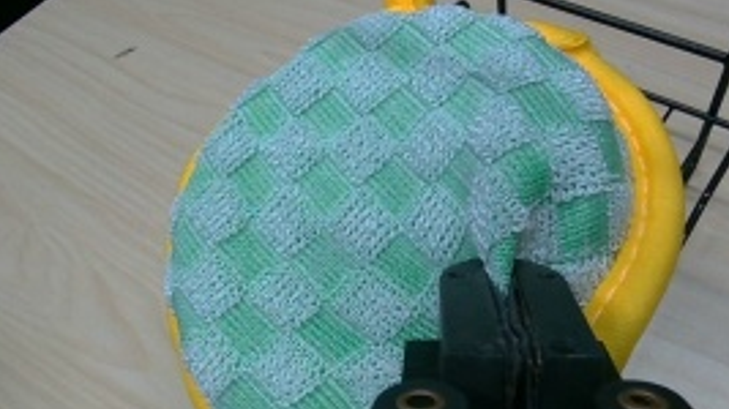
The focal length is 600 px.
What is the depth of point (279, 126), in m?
0.137
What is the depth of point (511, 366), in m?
0.081
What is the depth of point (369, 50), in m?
0.138
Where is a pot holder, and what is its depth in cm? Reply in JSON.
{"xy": [386, 219], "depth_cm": 11.6}
